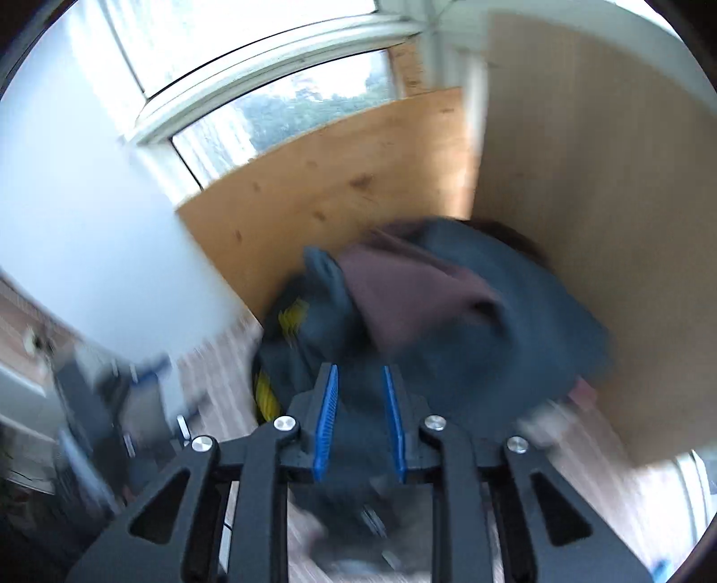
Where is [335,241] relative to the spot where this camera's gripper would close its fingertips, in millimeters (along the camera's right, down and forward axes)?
(-38, -124, 292)

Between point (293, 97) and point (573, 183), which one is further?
point (293, 97)

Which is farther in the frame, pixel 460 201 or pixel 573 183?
pixel 460 201

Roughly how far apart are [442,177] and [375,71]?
224mm

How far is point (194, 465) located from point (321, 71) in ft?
1.54

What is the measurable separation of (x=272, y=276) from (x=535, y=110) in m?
0.42

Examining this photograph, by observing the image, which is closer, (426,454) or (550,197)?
(426,454)

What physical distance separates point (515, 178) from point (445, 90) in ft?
0.65

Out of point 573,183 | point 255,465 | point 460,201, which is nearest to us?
point 255,465

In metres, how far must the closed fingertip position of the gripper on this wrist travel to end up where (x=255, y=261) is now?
0.31

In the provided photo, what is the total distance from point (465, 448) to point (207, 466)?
7.4cm

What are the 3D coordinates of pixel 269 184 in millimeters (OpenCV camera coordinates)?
(-119, -151, 330)

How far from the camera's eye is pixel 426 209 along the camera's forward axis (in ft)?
1.51

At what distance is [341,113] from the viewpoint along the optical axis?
1.258ft

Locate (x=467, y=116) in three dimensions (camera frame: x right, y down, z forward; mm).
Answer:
(188, -316, 377)

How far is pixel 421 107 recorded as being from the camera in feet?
1.15

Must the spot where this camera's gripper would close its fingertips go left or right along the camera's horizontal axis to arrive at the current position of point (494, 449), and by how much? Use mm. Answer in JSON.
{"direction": "right", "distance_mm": 39}

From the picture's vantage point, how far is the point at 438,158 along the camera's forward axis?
16.25 inches

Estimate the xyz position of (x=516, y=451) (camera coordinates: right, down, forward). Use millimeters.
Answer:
(45, 44, 61)

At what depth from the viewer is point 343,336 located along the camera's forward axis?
0.29 m

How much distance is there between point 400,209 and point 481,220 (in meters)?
0.13

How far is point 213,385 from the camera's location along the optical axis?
0.50 meters

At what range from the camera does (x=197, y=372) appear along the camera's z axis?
20.45 inches

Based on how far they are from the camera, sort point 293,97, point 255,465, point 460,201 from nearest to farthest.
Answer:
1. point 255,465
2. point 293,97
3. point 460,201

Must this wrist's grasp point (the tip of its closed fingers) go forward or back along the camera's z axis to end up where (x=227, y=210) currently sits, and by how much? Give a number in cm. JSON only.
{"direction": "forward", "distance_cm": 19.3}

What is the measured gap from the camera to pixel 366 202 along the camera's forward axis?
1.334ft

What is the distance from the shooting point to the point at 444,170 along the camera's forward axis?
429mm
